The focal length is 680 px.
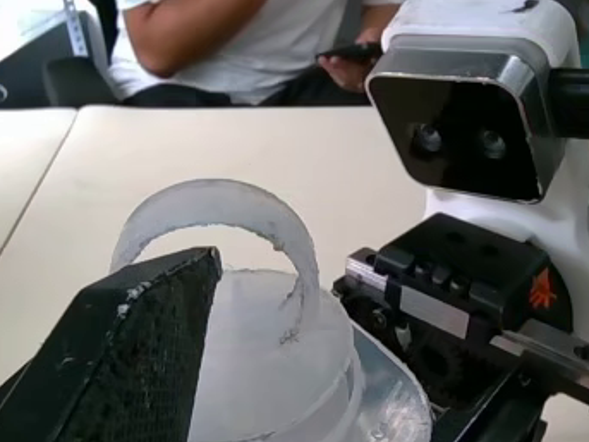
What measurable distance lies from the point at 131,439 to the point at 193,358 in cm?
2.1

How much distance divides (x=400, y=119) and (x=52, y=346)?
11.3cm

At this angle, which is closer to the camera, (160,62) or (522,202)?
(522,202)

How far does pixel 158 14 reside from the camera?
981mm

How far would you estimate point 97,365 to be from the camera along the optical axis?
69 mm

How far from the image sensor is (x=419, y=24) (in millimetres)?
160

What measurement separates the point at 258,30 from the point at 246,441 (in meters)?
0.990

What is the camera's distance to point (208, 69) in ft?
3.442

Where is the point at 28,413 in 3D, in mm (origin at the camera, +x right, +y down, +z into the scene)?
(-24, 18, 65)

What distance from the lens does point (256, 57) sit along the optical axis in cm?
106.4

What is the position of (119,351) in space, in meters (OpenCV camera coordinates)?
(-0.018, 0.014, 0.073)

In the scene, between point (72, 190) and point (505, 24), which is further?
point (72, 190)

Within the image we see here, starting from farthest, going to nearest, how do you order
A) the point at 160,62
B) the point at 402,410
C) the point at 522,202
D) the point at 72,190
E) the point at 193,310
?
the point at 160,62 > the point at 72,190 > the point at 522,202 > the point at 402,410 > the point at 193,310

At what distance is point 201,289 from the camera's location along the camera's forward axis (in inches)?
3.93

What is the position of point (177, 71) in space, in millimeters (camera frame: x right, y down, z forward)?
(-169, -220, 1029)

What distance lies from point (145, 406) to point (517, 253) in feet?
0.368

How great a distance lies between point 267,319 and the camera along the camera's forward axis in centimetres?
11.2

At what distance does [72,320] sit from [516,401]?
10.5 centimetres

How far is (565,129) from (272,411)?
9.3cm

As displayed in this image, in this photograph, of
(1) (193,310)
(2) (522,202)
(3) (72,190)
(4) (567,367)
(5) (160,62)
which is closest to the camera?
(1) (193,310)

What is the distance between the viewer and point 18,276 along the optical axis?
450mm

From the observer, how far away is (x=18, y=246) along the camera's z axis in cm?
47.8

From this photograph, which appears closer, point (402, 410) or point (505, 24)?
point (402, 410)
